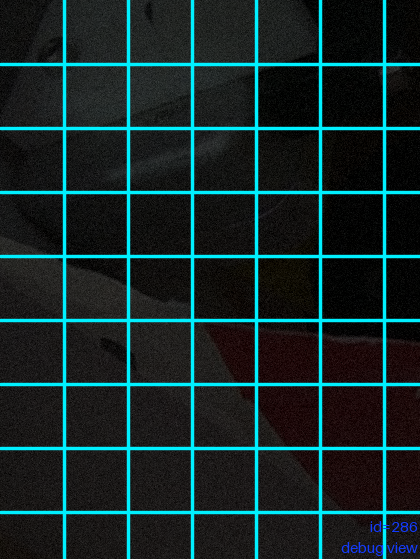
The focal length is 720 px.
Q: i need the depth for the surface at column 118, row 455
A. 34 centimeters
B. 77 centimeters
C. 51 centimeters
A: A
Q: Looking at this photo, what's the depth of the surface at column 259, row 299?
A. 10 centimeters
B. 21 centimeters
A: B
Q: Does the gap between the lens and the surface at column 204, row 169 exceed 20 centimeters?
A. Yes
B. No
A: B
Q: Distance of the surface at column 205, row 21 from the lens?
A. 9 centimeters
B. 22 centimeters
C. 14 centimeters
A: A
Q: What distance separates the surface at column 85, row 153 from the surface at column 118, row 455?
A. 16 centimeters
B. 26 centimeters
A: B
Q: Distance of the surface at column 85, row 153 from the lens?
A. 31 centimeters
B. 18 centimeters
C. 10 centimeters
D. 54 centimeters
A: C
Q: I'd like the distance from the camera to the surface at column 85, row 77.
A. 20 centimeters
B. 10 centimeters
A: B
